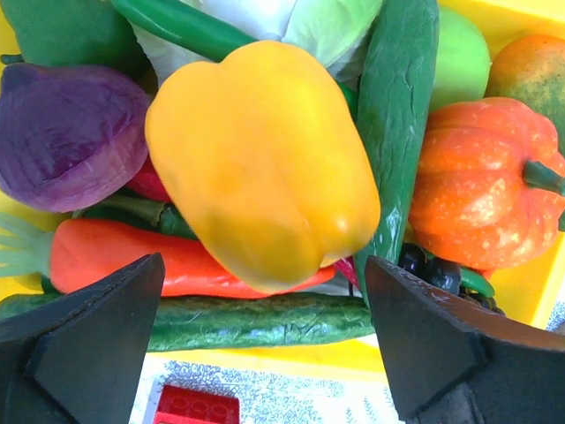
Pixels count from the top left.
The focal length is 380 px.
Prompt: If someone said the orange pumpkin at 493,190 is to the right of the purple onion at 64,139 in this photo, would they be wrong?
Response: No.

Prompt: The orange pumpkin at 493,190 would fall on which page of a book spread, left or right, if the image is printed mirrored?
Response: Left.

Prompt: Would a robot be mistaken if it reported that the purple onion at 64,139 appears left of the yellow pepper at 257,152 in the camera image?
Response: No.

